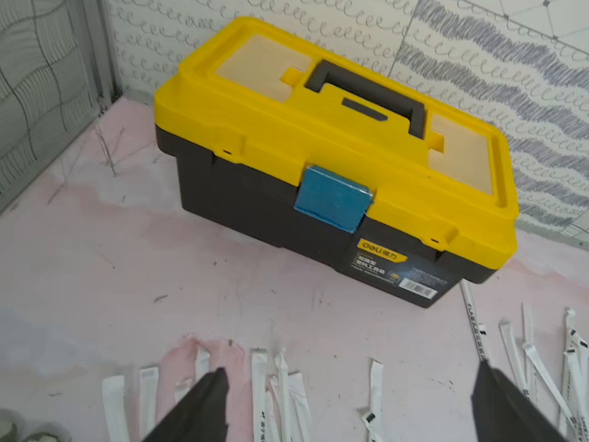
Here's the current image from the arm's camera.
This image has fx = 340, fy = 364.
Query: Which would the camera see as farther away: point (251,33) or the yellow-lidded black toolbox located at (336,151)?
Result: Point (251,33)
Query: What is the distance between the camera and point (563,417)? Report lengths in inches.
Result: 14.2 inches
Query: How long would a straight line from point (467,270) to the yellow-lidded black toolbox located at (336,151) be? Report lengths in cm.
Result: 17.7 centimeters
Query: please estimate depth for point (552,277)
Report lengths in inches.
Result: 19.0 inches
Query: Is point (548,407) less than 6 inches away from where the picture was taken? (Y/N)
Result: N
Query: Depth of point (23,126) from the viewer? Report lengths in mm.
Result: 453 millimeters
